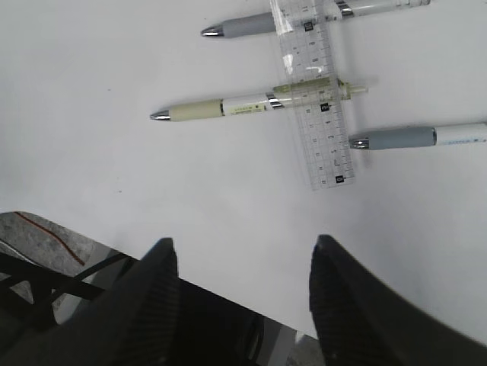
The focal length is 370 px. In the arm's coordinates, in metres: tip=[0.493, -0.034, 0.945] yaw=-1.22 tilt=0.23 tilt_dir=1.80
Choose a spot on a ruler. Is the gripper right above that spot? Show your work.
Ruler: pixel (300, 20)
Where the gripper would land: (286, 121)
Error right in the image ≈ 0.005 m
Error up in the image ≈ 0.064 m
Image right, in the arm's axes = (cos(yaw), sin(yaw)) = (cos(-1.22), sin(-1.22)) = (0.344, -0.939)
Image up, in the arm's axes = (-sin(yaw), cos(yaw)) = (0.939, 0.344)
Move = error right × image right + error up × image up = 0.005 × (0.344, -0.939) + 0.064 × (0.939, 0.344) = (0.062, 0.017) m
Target = tip + move = (0.493, -0.034) + (0.062, 0.017) = (0.555, -0.017) m
Distance to move = √(0.062² + 0.017²) = 0.064 m
Lined up (within 0.02 m)? 0.064 ≥ 0.02, so no
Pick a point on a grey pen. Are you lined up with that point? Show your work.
Grey pen: pixel (474, 133)
Where the gripper would land: (286, 121)
Error right in the image ≈ 0.116 m
Error up in the image ≈ 0.001 m
Image right, in the arm's axes = (cos(yaw), sin(yaw)) = (cos(-1.22), sin(-1.22)) = (0.344, -0.939)
Image up, in the arm's axes = (-sin(yaw), cos(yaw)) = (0.939, 0.344)
Move = error right × image right + error up × image up = 0.116 × (0.344, -0.939) + 0.001 × (0.939, 0.344) = (0.041, -0.109) m
Target = tip + move = (0.493, -0.034) + (0.041, -0.109) = (0.534, -0.143) m
Distance to move = √(0.041² + (-0.109)²) = 0.116 m
Lined up (within 0.02 m)? 0.116 ≥ 0.02, so no
